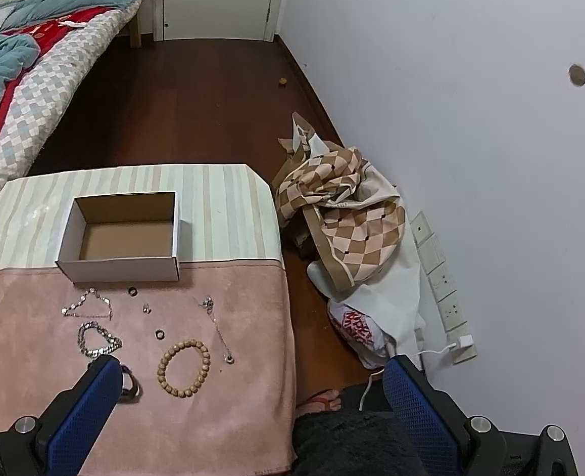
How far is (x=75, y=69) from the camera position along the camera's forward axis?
75.2 centimetres

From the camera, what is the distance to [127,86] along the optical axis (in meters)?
1.42

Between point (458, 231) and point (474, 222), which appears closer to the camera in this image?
point (474, 222)

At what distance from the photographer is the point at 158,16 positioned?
66.24 inches

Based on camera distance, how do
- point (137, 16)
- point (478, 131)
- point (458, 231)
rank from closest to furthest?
point (478, 131) → point (458, 231) → point (137, 16)

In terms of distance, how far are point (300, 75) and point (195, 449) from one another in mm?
1888

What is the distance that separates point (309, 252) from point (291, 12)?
5.746 feet

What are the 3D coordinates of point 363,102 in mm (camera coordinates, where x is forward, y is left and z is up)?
(1113, -288, 527)

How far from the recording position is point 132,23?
5.176ft

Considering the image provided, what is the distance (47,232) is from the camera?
0.41 metres

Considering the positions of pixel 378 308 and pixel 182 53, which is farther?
pixel 182 53

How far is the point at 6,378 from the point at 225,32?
245.7cm

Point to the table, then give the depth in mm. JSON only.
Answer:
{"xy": [3, 329], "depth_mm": 305}

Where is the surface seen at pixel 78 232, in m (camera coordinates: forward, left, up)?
(0.408, 0.335, 0.015)

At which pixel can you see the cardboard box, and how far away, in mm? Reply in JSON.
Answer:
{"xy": [124, 268], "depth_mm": 383}

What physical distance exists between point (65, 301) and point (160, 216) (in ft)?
0.68

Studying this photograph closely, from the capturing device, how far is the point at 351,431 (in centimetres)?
36.2

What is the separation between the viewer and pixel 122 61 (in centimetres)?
159.0

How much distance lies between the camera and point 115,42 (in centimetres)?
172.7
